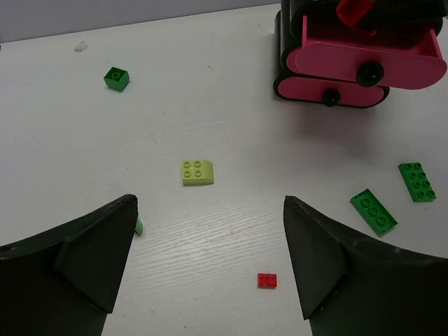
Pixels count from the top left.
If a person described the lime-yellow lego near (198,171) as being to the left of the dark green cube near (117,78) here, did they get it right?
no

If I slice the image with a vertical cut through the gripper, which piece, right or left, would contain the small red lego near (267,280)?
right

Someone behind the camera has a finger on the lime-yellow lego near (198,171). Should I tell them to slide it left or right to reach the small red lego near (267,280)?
right

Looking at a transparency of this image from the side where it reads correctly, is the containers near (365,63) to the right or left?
right

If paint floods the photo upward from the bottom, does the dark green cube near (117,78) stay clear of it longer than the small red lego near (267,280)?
yes

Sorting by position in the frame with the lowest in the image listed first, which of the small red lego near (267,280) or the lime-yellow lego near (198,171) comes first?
the small red lego

